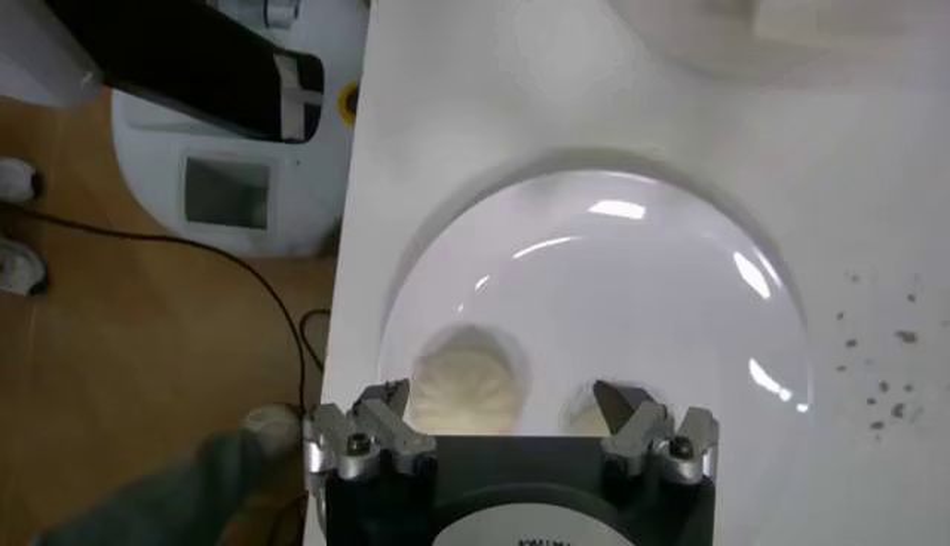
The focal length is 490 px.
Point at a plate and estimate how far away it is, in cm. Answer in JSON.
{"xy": [591, 275], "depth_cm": 37.4}
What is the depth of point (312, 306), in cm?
116.3
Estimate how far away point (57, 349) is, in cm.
119.8
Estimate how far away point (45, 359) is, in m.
1.200
